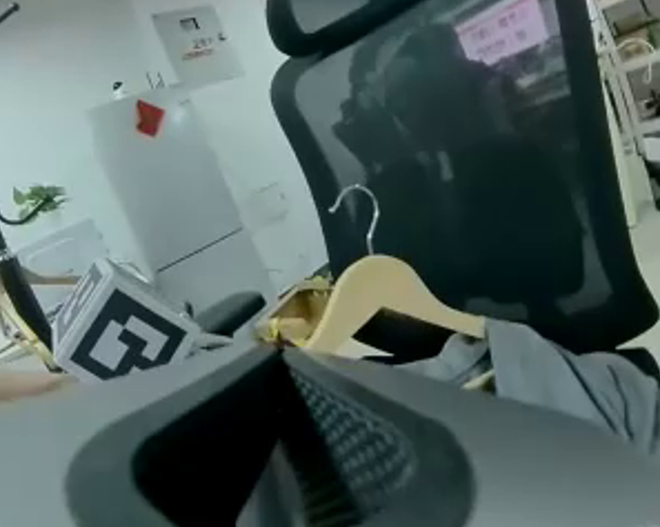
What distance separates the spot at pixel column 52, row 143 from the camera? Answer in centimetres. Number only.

143.8

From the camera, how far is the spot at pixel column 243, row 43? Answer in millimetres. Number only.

1922

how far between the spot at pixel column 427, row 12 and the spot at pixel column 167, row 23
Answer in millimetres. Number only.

2036

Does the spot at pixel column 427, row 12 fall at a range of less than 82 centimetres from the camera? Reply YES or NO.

YES

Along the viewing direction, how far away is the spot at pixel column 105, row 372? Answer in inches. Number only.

6.5

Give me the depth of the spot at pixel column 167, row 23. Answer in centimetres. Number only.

158.2

